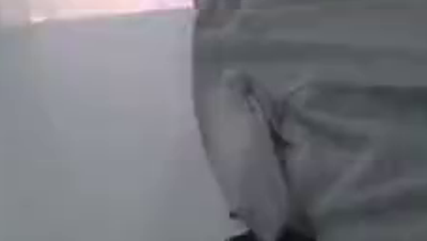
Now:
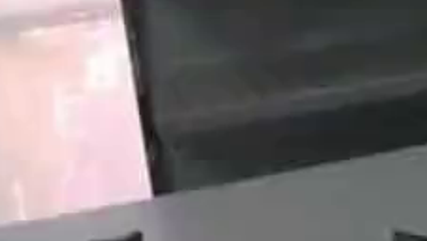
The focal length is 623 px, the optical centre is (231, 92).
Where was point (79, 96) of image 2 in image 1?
out of view
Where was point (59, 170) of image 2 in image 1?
[126, 2]
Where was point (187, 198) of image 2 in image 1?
[280, 7]
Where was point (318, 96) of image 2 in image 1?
out of view
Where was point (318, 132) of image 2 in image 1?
out of view
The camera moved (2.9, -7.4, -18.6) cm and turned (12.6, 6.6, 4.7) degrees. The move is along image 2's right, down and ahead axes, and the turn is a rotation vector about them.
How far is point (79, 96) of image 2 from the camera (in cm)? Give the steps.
Same point in image 1: out of view, so can't triangulate
Depth ≈ 177.7 cm
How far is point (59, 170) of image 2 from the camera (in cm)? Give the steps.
Same point in image 1: (126, 2)
Lens distortion: small
Corrected for the turn = (126, 2) rotated by (-12.6, -6.6, -4.7) degrees = (50, 151)
Parallax in y = 151 - 170 = -19 px
Pixels from centre = 151 - 92 = 59 px
Depth = (focal length × move down - pixels from centre × move ahead) / parallax = (623 × (-7.4) - 59 × (-18.6)) / (-19) = (-4610.2 - (-1097.4)) / (-19) = -3512.8 / (-19) = 184.9 cm
